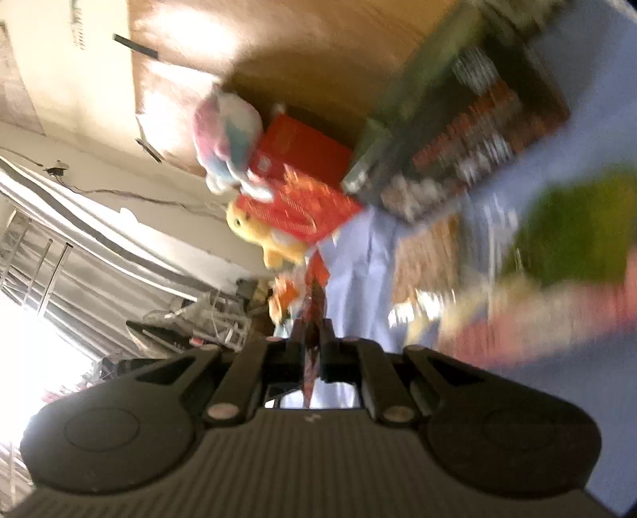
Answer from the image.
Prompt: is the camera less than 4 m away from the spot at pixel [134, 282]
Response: yes

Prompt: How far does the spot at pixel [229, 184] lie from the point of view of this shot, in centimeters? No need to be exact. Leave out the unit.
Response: 53

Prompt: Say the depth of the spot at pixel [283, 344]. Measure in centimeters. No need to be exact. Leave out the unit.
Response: 10

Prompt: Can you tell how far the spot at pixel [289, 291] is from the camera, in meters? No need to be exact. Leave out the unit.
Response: 0.55

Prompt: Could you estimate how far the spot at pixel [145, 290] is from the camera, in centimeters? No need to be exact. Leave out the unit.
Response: 186

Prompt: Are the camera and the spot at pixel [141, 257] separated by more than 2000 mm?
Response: no

